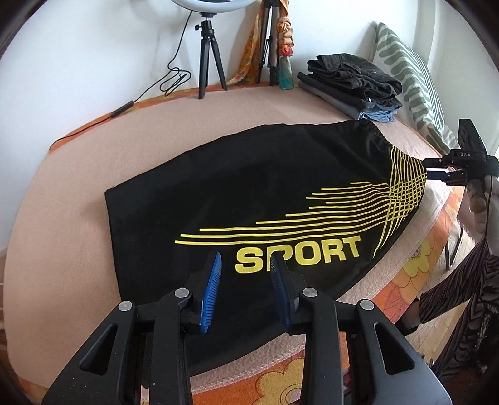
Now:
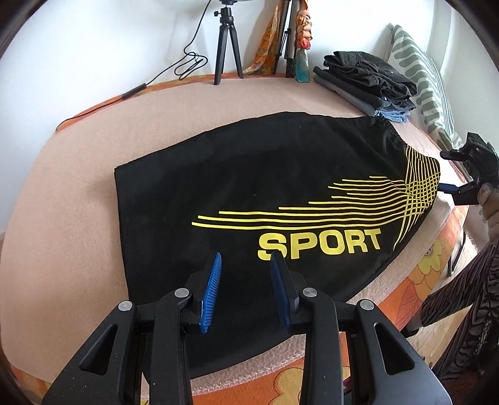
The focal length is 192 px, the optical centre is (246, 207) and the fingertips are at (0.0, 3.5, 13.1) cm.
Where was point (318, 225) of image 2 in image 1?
[295, 237]
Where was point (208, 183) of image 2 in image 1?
[189, 202]
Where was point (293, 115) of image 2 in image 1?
[272, 127]
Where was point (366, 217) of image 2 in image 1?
[345, 225]
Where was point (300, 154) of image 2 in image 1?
[279, 166]
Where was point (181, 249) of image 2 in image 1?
[166, 265]
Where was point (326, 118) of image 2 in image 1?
[306, 127]
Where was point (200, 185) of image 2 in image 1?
[182, 204]
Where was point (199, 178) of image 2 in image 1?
[181, 198]
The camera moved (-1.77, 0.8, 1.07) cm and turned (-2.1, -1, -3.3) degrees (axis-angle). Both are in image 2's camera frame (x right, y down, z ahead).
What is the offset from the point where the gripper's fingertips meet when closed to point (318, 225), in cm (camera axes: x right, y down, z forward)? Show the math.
In image 1: (295, 237)
Lens distortion: too large to triangulate
Estimated depth ~ 15.8 cm
Right of the camera ~ 6.3 cm
Down from the camera ~ 1.6 cm
From the fingertips = (right, down, depth) - fingertips = (6.3, 1.6, 15.8) - (0.0, 3.5, 13.1) = (6.3, -1.9, 2.7) cm
Would the fingertips close on that exact spot? no
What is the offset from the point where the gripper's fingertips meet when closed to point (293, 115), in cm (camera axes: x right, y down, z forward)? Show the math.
In image 1: (272, 127)
Lens distortion: too large to triangulate
Estimated depth ~ 25.2 cm
Right of the camera ~ 7.0 cm
Down from the camera ~ -13.6 cm
From the fingertips = (right, down, depth) - fingertips = (7.0, -13.6, 25.2) - (0.0, 3.5, 13.1) = (7.0, -17.1, 12.1) cm
Would the fingertips close on that exact spot? no
